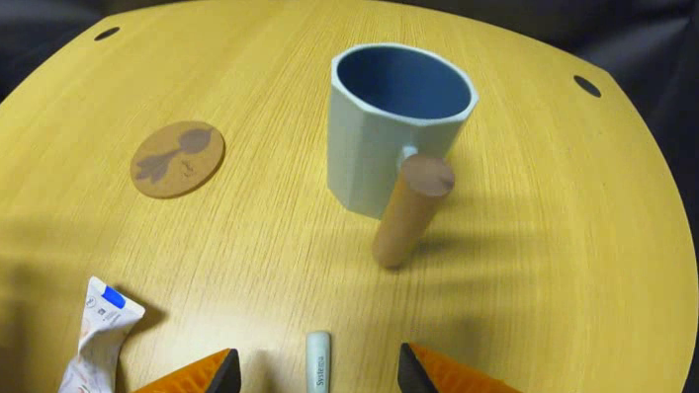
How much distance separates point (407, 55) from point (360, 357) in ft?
0.681

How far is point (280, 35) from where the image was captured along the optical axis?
1.181ft

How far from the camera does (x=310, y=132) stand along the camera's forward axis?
0.261m

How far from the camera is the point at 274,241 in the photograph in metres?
0.203

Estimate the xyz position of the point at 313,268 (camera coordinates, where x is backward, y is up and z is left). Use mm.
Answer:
(-195, -51, 22)

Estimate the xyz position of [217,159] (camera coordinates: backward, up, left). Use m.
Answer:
(-0.232, 0.035, 0.103)

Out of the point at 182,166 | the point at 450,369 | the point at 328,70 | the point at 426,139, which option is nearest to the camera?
the point at 450,369

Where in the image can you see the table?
[533,273]

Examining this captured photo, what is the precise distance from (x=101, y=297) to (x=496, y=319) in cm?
25.7

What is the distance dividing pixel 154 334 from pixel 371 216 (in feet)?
0.566

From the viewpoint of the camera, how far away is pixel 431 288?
7.56 inches

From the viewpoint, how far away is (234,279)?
0.607 ft

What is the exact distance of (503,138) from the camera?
0.277 m

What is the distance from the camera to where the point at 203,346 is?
15.8 cm

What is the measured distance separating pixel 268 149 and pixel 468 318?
0.672ft

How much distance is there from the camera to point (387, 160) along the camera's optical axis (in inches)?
6.35

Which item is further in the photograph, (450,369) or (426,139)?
(426,139)

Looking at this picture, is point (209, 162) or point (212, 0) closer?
point (209, 162)
